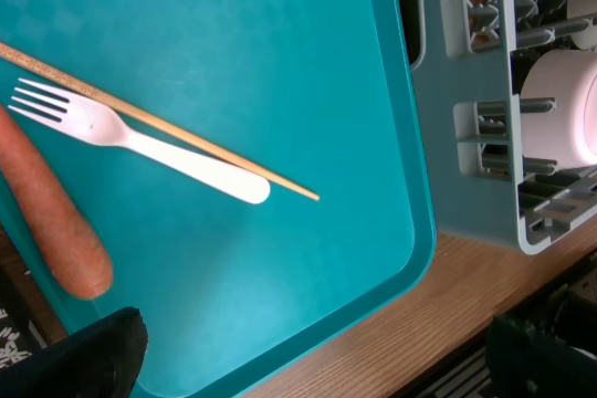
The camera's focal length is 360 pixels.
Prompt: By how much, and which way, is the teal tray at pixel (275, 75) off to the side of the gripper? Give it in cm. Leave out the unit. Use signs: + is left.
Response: 3.1

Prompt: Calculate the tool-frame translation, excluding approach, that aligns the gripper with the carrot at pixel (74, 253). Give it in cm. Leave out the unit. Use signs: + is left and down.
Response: (13.9, 4.6)

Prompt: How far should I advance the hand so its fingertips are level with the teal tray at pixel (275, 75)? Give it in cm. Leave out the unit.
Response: 20.9

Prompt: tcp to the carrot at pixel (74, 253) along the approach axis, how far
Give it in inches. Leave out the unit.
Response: 3.9

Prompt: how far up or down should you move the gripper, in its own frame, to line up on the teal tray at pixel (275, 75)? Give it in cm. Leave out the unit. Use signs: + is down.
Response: -3.8

